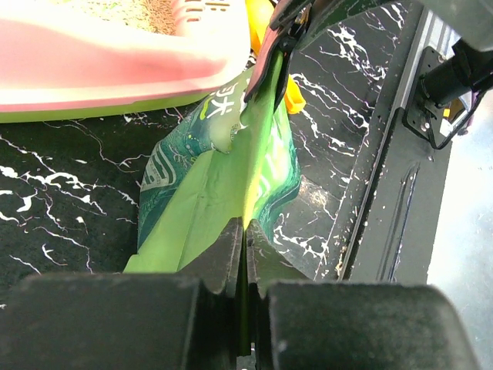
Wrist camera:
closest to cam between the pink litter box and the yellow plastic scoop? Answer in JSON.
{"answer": "pink litter box"}
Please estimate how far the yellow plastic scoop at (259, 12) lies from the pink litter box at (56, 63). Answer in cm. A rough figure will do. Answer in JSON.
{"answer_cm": 27}
